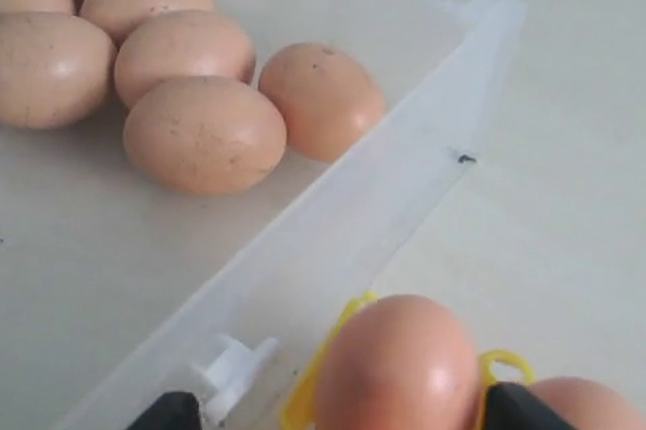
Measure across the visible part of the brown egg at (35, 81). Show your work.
Real size ≈ 4.4 cm
Opposite edges: (30, 128), (43, 13)
Apparent size = √((43 − 30)² + (128 − 13)²) = 116 px
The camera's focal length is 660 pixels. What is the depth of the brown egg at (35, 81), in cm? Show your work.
Depth = focal length × real size / apparent size = 660 × 4.4 / 116 = 25.0 cm
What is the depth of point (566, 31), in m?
0.374
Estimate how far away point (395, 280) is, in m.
0.253
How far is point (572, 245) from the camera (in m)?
0.274
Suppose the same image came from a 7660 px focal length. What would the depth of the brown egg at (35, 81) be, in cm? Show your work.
Depth = focal length × real size / apparent size = 7660 × 4.4 / 116 = 290.6 cm
